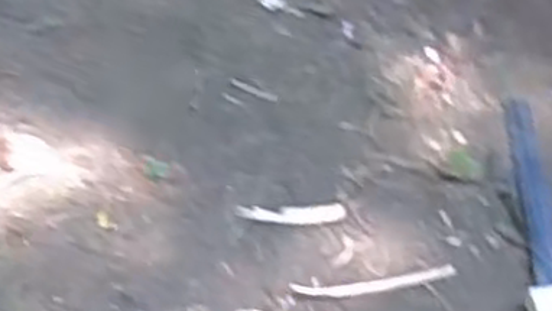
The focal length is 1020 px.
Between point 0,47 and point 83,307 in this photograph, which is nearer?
point 83,307

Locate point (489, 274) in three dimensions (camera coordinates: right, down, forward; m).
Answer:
(0.214, 0.119, 1.020)

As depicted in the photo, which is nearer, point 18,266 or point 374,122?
point 18,266

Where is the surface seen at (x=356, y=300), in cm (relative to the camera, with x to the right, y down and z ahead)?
(7.8, 14.0, 98.6)

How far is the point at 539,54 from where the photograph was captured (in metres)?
1.319

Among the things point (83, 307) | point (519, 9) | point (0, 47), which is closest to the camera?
point (83, 307)

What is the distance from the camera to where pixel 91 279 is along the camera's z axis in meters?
0.985

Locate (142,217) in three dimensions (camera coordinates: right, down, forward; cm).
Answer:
(-13.7, 6.4, 105.1)

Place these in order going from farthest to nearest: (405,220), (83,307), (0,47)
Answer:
1. (0,47)
2. (405,220)
3. (83,307)

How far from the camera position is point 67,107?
3.832 feet

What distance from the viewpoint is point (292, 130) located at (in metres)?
1.168

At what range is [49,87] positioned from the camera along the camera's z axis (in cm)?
119.1

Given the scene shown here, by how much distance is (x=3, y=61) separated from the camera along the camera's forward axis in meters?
1.212

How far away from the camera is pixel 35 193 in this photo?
106.0 centimetres

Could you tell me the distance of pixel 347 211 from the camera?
3.488ft

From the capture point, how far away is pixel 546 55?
1318 mm

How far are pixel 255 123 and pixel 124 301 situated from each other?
293 millimetres

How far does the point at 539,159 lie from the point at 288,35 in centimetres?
35.6

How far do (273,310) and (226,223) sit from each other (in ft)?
0.390

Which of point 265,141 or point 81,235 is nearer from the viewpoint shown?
point 81,235

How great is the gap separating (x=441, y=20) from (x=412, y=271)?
45.5 cm

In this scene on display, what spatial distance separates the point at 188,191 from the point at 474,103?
380 mm

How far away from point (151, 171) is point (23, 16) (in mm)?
312
